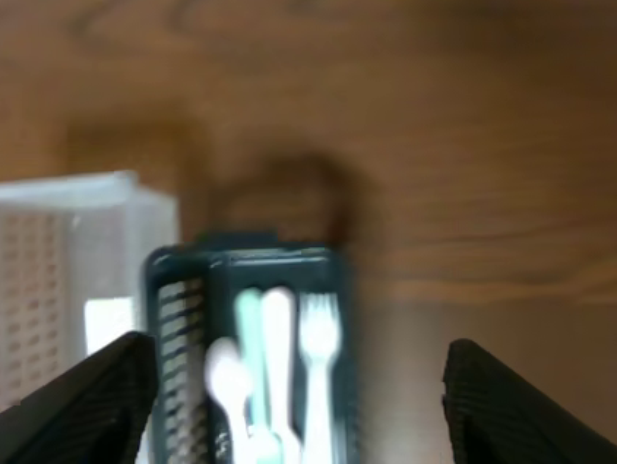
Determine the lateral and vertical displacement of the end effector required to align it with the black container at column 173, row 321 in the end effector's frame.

3.4in left and 5.6in down

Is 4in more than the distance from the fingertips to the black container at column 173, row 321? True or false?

False

